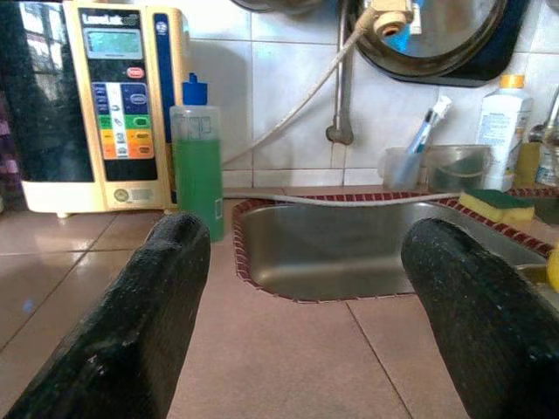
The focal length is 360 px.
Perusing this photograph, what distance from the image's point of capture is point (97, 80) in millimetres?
451

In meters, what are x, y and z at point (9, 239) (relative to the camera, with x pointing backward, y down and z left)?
(-0.458, 0.044, 0.358)

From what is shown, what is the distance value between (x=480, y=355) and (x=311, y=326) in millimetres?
253

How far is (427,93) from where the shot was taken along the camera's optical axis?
2.370 ft

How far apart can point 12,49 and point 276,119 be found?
40.9 centimetres

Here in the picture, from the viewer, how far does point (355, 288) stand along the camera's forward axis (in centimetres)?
66.4

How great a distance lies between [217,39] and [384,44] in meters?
0.30

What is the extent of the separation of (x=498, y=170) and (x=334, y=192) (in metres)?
0.33

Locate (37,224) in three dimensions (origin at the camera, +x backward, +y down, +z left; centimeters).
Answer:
(-50.4, 2.7, 35.4)

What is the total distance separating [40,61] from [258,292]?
15.63 inches

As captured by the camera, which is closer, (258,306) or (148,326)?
(148,326)

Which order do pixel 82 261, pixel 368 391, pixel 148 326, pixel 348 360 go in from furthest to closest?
pixel 82 261 > pixel 348 360 > pixel 368 391 > pixel 148 326

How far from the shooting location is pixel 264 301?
345 mm

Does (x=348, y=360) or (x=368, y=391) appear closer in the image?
(x=368, y=391)

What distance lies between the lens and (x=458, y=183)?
66.0cm

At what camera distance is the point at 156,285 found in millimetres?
67

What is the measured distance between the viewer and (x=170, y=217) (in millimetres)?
95

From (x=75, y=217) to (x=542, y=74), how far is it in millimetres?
950

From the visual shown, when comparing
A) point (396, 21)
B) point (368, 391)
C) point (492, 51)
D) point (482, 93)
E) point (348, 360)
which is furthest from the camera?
point (482, 93)

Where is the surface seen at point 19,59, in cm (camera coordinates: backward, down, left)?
(-43.9, -18.3, 32.8)

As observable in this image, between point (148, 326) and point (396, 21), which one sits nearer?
point (148, 326)

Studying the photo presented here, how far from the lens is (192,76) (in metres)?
0.42

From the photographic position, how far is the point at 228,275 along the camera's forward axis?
390mm
